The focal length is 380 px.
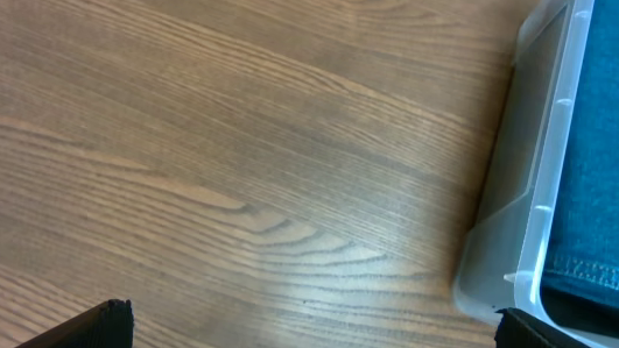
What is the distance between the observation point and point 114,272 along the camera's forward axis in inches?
12.39

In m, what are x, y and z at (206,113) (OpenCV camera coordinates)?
(-0.099, -0.058, 0.370)

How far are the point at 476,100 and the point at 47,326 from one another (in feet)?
1.476

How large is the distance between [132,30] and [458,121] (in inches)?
13.74

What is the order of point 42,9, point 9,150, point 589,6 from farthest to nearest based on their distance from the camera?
point 42,9 → point 9,150 → point 589,6

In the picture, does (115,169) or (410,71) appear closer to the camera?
(115,169)

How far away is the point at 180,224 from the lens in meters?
0.333

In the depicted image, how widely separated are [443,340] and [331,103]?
0.805ft

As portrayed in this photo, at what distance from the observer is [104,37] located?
1.268 feet

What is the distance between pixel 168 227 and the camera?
331mm

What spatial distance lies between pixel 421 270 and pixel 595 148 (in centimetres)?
16.4

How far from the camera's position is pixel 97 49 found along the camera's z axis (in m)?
0.381

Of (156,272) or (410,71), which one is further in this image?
(410,71)

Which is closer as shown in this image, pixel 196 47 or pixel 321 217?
pixel 321 217

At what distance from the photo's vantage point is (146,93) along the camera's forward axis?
0.371 metres

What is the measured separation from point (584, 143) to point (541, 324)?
231 mm

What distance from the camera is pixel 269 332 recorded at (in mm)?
311

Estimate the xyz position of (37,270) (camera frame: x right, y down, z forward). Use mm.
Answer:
(-225, 80, 310)

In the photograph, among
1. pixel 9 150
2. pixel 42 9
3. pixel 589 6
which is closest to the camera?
pixel 589 6

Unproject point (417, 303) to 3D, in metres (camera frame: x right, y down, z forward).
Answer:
(0.096, 0.115, 0.330)

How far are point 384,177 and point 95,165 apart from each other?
26.7 cm

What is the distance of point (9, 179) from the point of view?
332 millimetres

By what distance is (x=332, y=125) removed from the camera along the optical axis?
1.243ft
